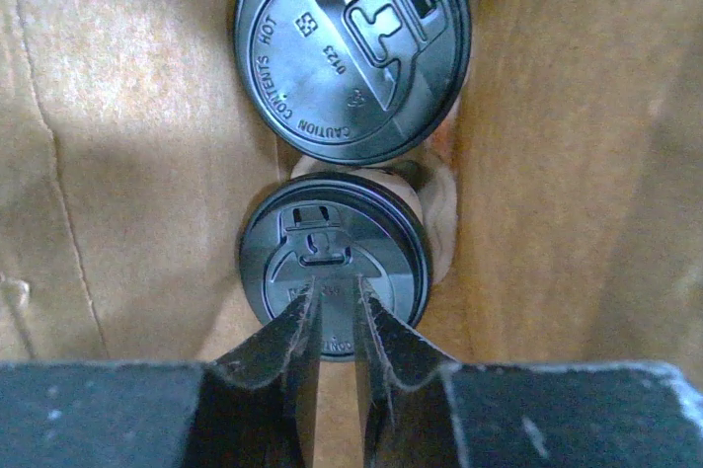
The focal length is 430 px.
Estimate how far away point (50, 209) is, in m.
0.104
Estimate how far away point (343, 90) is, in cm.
17.8
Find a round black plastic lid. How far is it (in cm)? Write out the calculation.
Location: (353, 68)
Edges: (244, 82), (461, 82)
Size in pixels = 461 − 244 = 217 px
Actual size ≈ 8.9 cm
Depth = focal length × actual size / size in pixels = 430 × 8.9 / 217 = 17.6 cm
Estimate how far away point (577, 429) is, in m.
0.030
